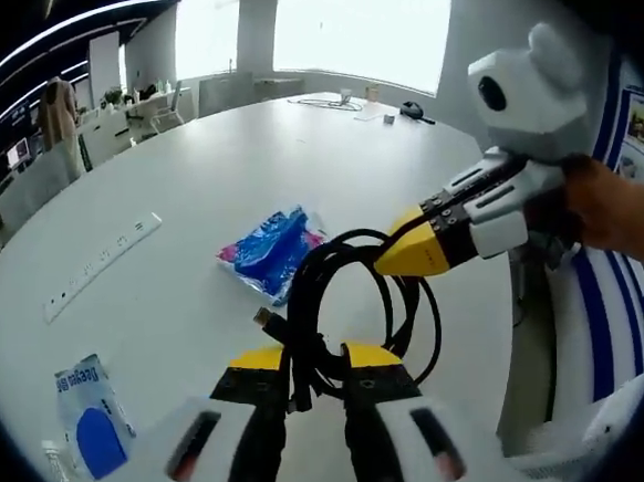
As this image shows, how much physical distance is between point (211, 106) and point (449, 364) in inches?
85.74

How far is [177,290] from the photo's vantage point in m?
0.245

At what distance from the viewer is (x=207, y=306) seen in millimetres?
237

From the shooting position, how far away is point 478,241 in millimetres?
98

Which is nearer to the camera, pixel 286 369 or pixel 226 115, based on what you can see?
pixel 286 369

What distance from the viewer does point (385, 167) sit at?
0.550 metres

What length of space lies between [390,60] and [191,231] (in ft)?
7.125

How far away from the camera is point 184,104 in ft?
7.469

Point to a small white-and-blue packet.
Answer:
(91,411)

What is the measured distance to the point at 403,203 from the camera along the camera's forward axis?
1.417ft

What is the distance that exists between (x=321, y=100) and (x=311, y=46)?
4.042 ft

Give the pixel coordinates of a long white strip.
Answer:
(102, 264)

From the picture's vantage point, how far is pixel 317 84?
1969 millimetres

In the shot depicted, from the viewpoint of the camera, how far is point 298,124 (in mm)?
764

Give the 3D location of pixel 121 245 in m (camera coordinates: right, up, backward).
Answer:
(-0.331, -0.008, -0.278)

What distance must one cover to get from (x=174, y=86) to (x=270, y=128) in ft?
12.325

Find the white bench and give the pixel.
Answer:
(231, 145)

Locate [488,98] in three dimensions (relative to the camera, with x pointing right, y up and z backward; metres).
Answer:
(0.098, 0.083, -0.090)

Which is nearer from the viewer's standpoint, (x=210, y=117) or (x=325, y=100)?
(x=210, y=117)

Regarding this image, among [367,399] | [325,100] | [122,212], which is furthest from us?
[325,100]

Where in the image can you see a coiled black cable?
[338,301]
